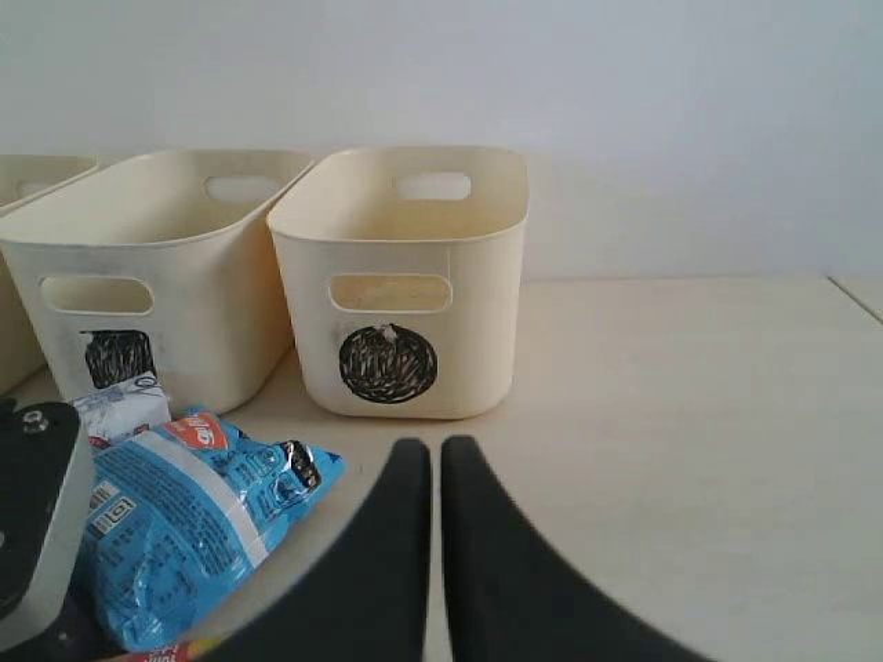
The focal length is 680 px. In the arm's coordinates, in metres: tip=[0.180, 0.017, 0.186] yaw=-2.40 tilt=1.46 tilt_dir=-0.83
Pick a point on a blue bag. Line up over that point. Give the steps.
Blue bag: at (180, 524)
Spot straight below the gripper: below the picture
Error right in the picture: about -0.126 m
Error up in the picture: about 0.157 m
Picture right, in the arm's axes = (cos(yaw), sin(yaw)) = (cos(-2.40), sin(-2.40)) = (-0.737, -0.675)
Picture up, in the arm's axes = (-sin(yaw), cos(yaw)) = (0.675, -0.737)
Move = error right * picture right + error up * picture up = -0.126 * (-0.737, -0.675) + 0.157 * (0.675, -0.737) = (0.199, -0.031) m
New position = tip + move = (0.180, 0.017) + (0.199, -0.031) = (0.379, -0.014) m
Distance to move = sqrt(0.199^2 + (-0.031)^2) = 0.201 m
Lined up already (within 0.02 m)? 0.201 >= 0.02, so no
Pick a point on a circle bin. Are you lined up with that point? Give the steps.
Circle bin: at (400, 275)
Spot straight below the gripper: below the picture
Error right in the picture: about -0.022 m
Error up in the picture: about 0.296 m
Picture right, in the arm's axes = (cos(yaw), sin(yaw)) = (cos(-2.40), sin(-2.40)) = (-0.737, -0.675)
Picture up, in the arm's axes = (-sin(yaw), cos(yaw)) = (0.675, -0.737)
Move = error right * picture right + error up * picture up = -0.022 * (-0.737, -0.675) + 0.296 * (0.675, -0.737) = (0.216, -0.203) m
New position = tip + move = (0.180, 0.017) + (0.216, -0.203) = (0.396, -0.186) m
Distance to move = sqrt(0.216^2 + (-0.203)^2) = 0.296 m
Lined up (within 0.02 m)? 0.296 >= 0.02, so no
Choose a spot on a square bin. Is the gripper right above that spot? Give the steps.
Square bin: at (137, 275)
Spot straight below the gripper: below the picture
Error right in the picture: about -0.189 m
Error up in the picture: about 0.302 m
Picture right, in the arm's axes = (cos(yaw), sin(yaw)) = (cos(-2.40), sin(-2.40)) = (-0.737, -0.675)
Picture up, in the arm's axes = (-sin(yaw), cos(yaw)) = (0.675, -0.737)
Move = error right * picture right + error up * picture up = -0.189 * (-0.737, -0.675) + 0.302 * (0.675, -0.737) = (0.343, -0.095) m
New position = tip + move = (0.180, 0.017) + (0.343, -0.095) = (0.523, -0.078) m
Distance to move = sqrt(0.343^2 + (-0.095)^2) = 0.356 m
Lined up (within 0.02 m)? 0.356 >= 0.02, so no
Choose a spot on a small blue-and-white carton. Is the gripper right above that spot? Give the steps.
Small blue-and-white carton: at (126, 411)
Spot straight below the gripper: below the picture
Error right in the picture: about -0.189 m
Error up in the picture: about 0.249 m
Picture right, in the arm's axes = (cos(yaw), sin(yaw)) = (cos(-2.40), sin(-2.40)) = (-0.737, -0.675)
Picture up, in the arm's axes = (-sin(yaw), cos(yaw)) = (0.675, -0.737)
Move = error right * picture right + error up * picture up = -0.189 * (-0.737, -0.675) + 0.249 * (0.675, -0.737) = (0.307, -0.056) m
New position = tip + move = (0.180, 0.017) + (0.307, -0.056) = (0.487, -0.039) m
Distance to move = sqrt(0.307^2 + (-0.056)^2) = 0.312 m
Lined up (within 0.02 m)? 0.312 >= 0.02, so no
